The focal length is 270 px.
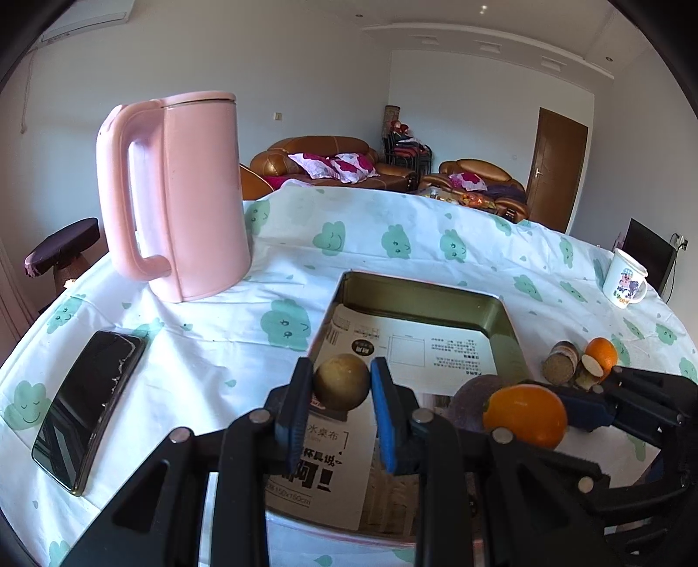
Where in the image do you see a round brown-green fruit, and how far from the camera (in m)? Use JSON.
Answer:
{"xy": [341, 382], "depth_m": 0.107}

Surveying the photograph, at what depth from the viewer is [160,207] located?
196 mm

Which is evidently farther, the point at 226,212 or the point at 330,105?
the point at 330,105

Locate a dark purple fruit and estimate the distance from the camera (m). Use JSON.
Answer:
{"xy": [473, 399], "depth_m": 0.129}

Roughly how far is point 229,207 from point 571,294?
0.52 m

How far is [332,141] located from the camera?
2829 mm

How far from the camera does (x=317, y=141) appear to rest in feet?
8.76

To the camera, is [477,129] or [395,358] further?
[477,129]

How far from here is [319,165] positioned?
2.26 m

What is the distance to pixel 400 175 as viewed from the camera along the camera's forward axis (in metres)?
3.21

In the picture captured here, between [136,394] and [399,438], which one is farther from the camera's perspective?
[136,394]

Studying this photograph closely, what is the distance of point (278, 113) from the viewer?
229.5cm

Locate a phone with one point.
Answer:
(87, 410)

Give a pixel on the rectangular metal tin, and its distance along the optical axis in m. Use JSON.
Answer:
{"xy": [508, 322], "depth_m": 0.189}

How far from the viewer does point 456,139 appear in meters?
3.49

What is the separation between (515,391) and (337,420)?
0.364 feet

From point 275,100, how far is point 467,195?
2.17 m

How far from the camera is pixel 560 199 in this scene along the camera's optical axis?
9.771 ft

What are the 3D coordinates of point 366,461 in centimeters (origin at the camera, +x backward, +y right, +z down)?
(-13.9, 1.5, 9.8)

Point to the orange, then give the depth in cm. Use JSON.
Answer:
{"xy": [526, 416], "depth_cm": 7.8}

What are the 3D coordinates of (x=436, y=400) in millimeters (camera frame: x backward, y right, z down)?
(-178, 70, 75)

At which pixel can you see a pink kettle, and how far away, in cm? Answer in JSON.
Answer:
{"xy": [183, 196], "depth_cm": 20.5}

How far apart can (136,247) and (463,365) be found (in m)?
0.30
